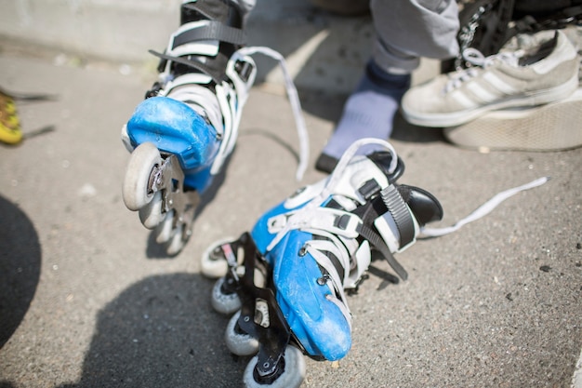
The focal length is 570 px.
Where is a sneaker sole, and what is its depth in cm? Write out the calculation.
Location: (492, 107)
Opposite edges: (406, 120), (577, 86)
Apparent size = sqrt((577 - 406)^2 + (120 - 86)^2) = 174 px
Actual size ≈ 26.8 cm
Distance = focal length * actual size / apparent size = 570 * 26.8 / 174 = 87.8 cm
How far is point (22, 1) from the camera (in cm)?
129.3
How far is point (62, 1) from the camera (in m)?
1.264
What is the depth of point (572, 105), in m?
0.848
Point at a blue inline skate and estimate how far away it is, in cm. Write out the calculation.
Location: (314, 263)
Opposite edges: (236, 353), (400, 159)
Apparent size = sqrt((400 - 236)^2 + (353 - 159)^2) = 254 px
Actual size ≈ 32.3 cm
Distance = focal length * actual size / apparent size = 570 * 32.3 / 254 = 72.5 cm
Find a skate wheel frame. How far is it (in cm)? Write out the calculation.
Location: (160, 195)
Opposite edges: (138, 145), (182, 247)
Apparent size = sqrt((182 - 138)^2 + (247 - 145)^2) = 111 px
Actual size ≈ 13.8 cm
Distance = focal length * actual size / apparent size = 570 * 13.8 / 111 = 70.9 cm
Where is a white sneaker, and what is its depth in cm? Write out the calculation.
Location: (495, 85)
Opposite edges: (403, 111), (578, 60)
Apparent size = sqrt((578 - 403)^2 + (111 - 60)^2) = 182 px
Actual size ≈ 27.9 cm
Distance = focal length * actual size / apparent size = 570 * 27.9 / 182 = 87.4 cm
